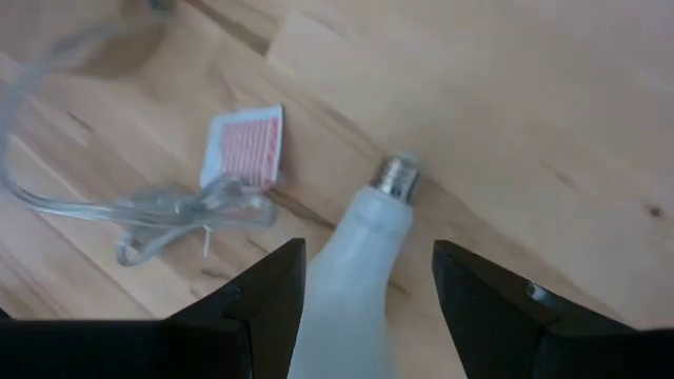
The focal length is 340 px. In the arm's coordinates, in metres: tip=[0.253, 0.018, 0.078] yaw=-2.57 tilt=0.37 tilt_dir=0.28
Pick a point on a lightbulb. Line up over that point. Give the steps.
Lightbulb: pixel (353, 274)
Going straight down, the gripper lands at: (399, 207)
Error right in the image ≈ -0.016 m
Error up in the image ≈ -0.029 m
Image right, in the arm's axes = (cos(yaw), sin(yaw)) = (cos(-2.57), sin(-2.57)) = (-0.841, -0.541)
Image up, in the arm's axes = (-sin(yaw), cos(yaw)) = (0.541, -0.841)
Move = error right · image right + error up · image up = -0.016 · (-0.841, -0.541) + (-0.029) · (0.541, -0.841) = (-0.002, 0.033) m
Target = tip + move = (0.253, 0.018) + (-0.002, 0.033) = (0.251, 0.051) m
Length of the move = √((-0.002)² + 0.033²) = 0.033 m
Lined up already (within 0.02 m)? 0.033 ≥ 0.02, so no
